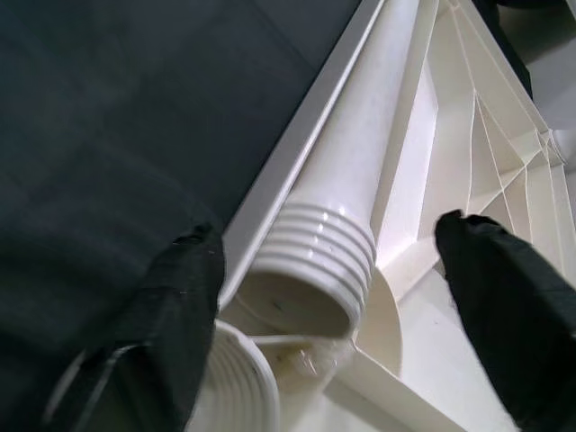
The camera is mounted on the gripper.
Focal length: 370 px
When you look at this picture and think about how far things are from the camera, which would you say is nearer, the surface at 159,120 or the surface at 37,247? The surface at 37,247.
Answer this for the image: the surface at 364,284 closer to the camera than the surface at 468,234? No.
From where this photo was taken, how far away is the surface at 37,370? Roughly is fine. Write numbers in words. One hundred six millimetres.
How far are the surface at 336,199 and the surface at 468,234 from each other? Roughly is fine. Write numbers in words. Fifty-four millimetres.
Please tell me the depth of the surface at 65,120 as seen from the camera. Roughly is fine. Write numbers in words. One hundred thirty-seven millimetres.
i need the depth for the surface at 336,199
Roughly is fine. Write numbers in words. One hundred thirty-three millimetres.
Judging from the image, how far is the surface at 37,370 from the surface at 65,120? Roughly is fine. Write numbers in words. Eighty-eight millimetres.
